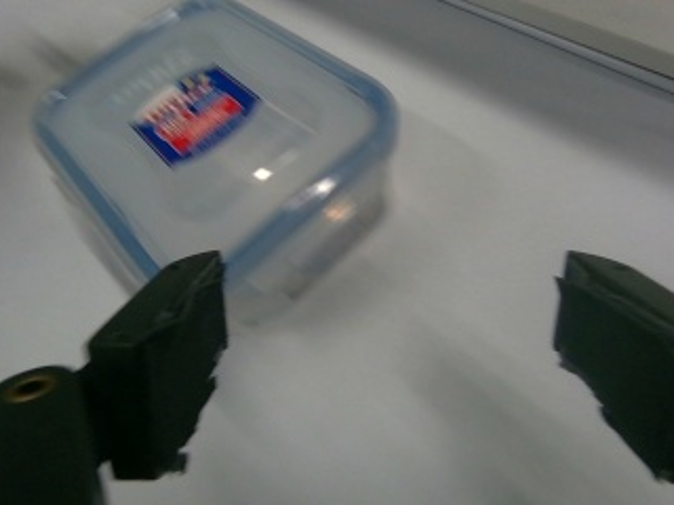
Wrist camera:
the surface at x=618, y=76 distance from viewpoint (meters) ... 0.188
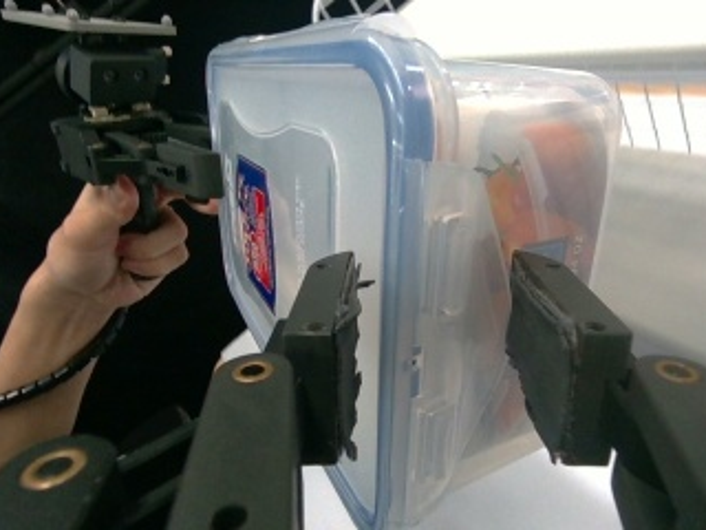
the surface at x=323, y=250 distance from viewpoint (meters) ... 0.156
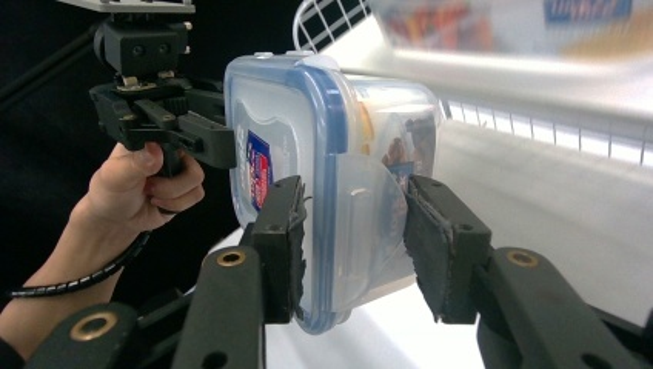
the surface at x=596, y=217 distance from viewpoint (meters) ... 0.286
